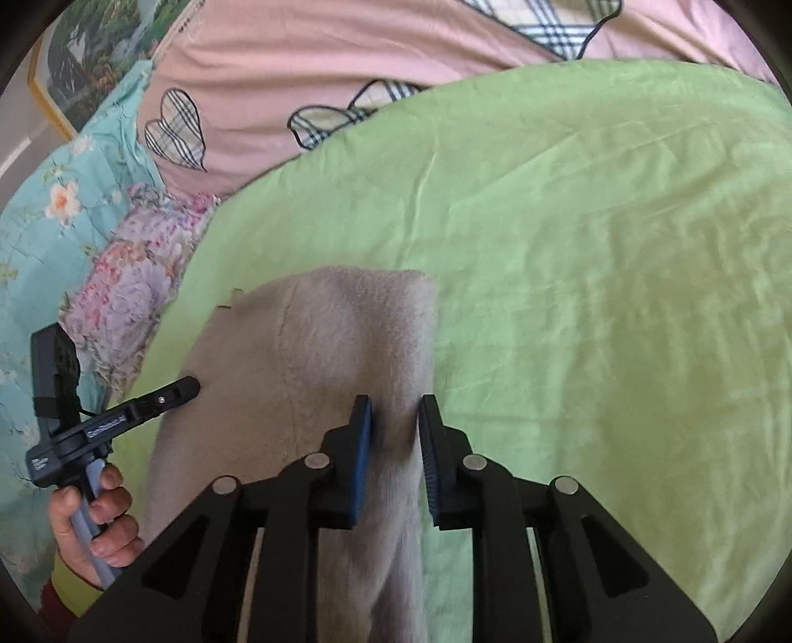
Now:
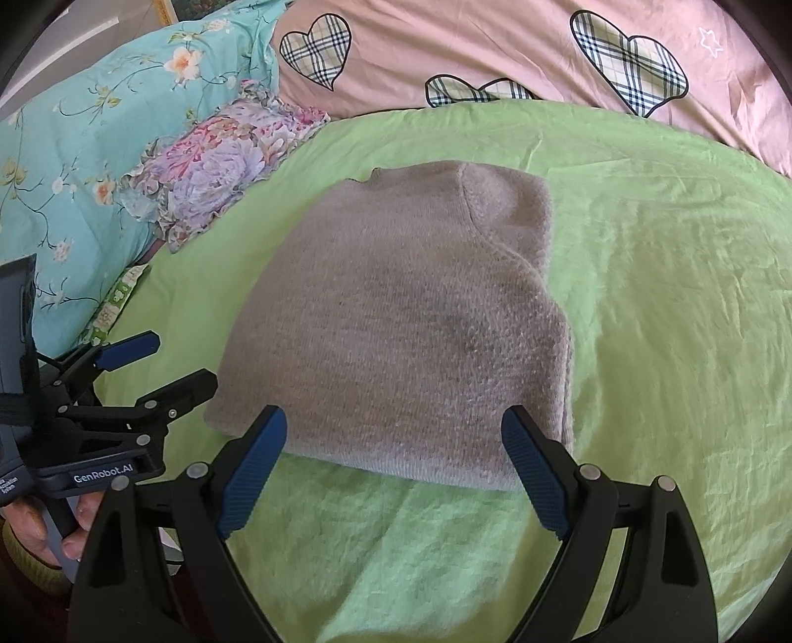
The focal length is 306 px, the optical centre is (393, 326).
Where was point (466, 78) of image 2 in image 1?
[328, 102]
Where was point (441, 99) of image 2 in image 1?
[315, 137]
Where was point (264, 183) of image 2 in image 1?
[172, 305]
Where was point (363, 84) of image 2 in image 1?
[230, 154]
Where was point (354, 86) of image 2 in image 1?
[223, 158]
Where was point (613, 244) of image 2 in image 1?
[572, 337]
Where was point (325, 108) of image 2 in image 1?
[210, 189]
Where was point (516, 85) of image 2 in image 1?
[392, 83]
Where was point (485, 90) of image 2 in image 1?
[357, 106]
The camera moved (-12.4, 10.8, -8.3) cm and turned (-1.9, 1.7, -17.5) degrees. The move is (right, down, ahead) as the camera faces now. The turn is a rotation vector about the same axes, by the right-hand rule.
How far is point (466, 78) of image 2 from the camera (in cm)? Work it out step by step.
In image 1: (328, 102)
Lens distortion: too large to triangulate
Depth ≈ 38.4 cm
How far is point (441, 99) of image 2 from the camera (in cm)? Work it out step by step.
In image 1: (315, 137)
Lens distortion: too large to triangulate
Depth ≈ 44.7 cm
